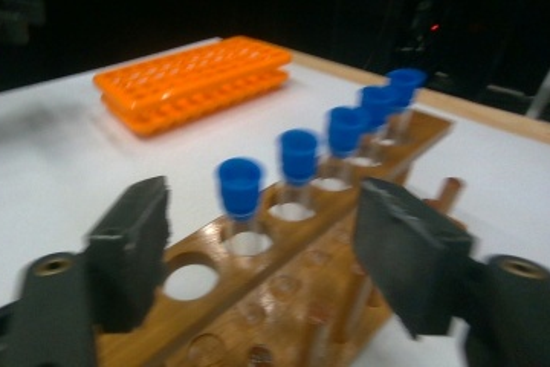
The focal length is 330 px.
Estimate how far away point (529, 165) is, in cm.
30.7
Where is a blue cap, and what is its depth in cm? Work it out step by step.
Position in the image: (297, 141)
Opposite edges: (298, 130), (298, 185)
Apparent size = 185 − 130 = 55 px
Real size ≈ 2.1 cm
Depth = focal length × real size / apparent size = 330 × 2.1 / 55 = 12.6 cm
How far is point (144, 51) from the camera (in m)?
1.212
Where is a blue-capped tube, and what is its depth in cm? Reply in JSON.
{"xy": [246, 240], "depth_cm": 12.7}
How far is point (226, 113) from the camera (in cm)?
42.3
